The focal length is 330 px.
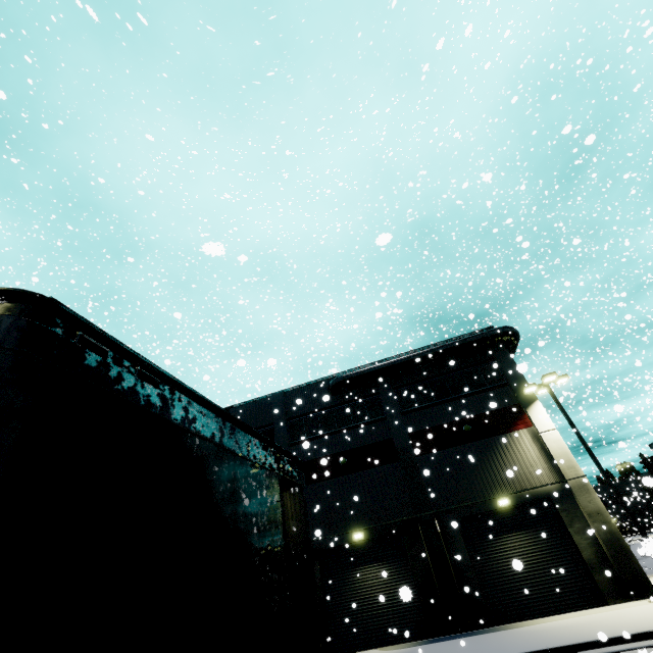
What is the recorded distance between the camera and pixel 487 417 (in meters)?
20.0

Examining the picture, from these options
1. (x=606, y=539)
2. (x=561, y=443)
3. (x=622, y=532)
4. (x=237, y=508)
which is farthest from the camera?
(x=622, y=532)

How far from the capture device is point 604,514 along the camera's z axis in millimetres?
15875

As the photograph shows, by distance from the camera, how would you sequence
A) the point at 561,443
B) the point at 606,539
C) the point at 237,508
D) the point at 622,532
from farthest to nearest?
the point at 622,532 > the point at 561,443 > the point at 606,539 > the point at 237,508

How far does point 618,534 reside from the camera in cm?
1536

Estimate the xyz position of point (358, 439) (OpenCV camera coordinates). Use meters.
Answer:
(2.12, 7.45, 21.58)

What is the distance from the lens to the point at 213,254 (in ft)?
8.48

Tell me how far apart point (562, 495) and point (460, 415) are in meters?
6.11

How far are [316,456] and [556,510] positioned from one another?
1345 centimetres

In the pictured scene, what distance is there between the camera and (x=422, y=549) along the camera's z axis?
57.0 feet

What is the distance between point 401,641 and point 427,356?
589 inches

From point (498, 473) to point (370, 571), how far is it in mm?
8835

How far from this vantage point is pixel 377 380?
23.3 m

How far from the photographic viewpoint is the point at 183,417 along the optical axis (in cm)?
159

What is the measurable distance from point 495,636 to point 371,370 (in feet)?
45.4

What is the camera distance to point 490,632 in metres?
14.2

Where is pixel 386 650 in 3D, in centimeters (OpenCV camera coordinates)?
(273, 1480, 1491)

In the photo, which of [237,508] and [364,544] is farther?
[364,544]

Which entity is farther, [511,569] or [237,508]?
[511,569]

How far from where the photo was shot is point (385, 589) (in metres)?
17.2

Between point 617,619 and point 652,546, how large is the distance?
14759mm

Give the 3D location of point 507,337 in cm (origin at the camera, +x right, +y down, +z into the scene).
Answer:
(1187, 70, 2139)

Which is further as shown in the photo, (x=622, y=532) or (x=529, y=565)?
(x=622, y=532)
